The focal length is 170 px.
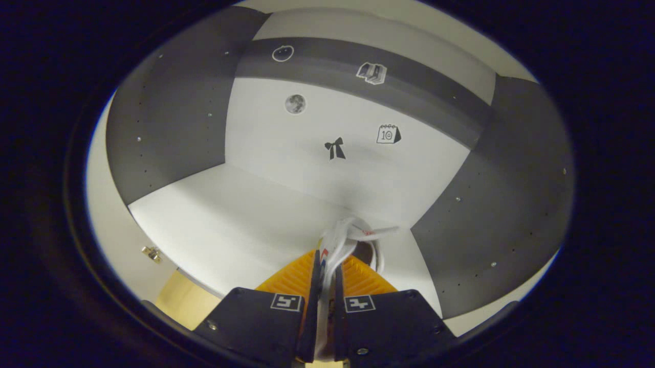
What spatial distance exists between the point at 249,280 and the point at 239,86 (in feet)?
1.246

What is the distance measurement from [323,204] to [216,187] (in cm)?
22.4

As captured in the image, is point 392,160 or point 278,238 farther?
point 392,160

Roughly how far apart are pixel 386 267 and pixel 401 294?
0.579 ft

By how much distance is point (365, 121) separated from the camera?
0.250m

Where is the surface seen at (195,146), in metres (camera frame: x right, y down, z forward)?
(-0.258, -0.091, 0.228)

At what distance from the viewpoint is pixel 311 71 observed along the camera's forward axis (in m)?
0.211

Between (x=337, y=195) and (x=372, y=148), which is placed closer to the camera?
(x=372, y=148)

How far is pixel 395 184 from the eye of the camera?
0.995 ft

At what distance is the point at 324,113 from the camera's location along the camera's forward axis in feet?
0.838

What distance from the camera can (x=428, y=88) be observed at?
0.186 m

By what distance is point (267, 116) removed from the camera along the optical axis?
27.5 centimetres

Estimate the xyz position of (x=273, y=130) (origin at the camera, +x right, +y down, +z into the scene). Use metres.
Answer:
(-0.108, -0.127, 0.290)

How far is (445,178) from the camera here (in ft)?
0.873

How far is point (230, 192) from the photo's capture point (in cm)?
26.7

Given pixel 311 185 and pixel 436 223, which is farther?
pixel 311 185

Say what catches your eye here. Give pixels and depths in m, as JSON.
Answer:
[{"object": "shelf", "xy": [230, 220], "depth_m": 0.210}, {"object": "back wall", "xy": [307, 168], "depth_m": 0.326}]

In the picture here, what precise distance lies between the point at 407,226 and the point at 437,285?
19.5cm
